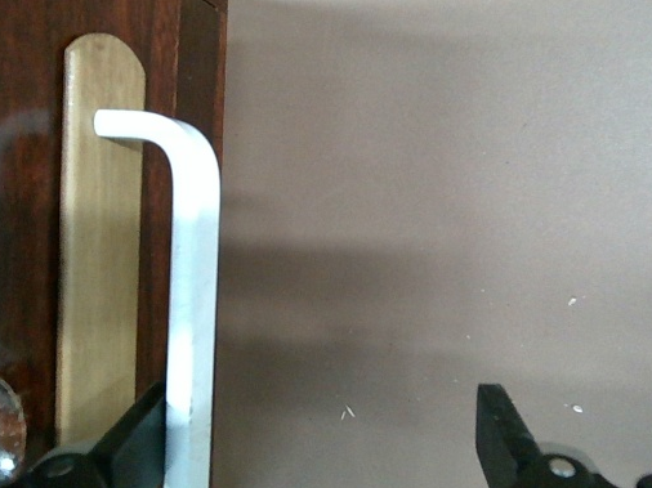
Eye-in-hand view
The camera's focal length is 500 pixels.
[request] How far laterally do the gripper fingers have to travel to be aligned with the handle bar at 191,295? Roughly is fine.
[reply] Left by 3 cm
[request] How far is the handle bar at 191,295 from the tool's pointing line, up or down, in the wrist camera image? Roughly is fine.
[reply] Up by 5 cm
